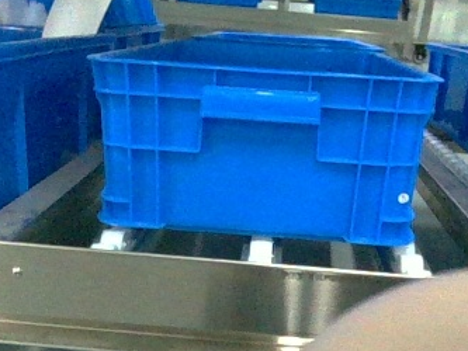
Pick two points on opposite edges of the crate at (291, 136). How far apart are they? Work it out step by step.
Physical span ≈ 28.9 cm
Endpoints: (102, 123), (421, 146)
Span in pixels = √((421 − 102)² + (146 − 123)²) = 320 px
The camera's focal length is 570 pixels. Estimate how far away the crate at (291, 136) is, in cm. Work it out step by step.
Depth = focal length × physical span ÷ span in pixels = 570 × 28.9 ÷ 320 = 51.5 cm
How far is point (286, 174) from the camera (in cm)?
52.7
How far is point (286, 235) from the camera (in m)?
0.554
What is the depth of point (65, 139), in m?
0.693
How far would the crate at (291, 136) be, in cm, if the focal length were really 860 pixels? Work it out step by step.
Depth = focal length × physical span ÷ span in pixels = 860 × 28.9 ÷ 320 = 77.7 cm
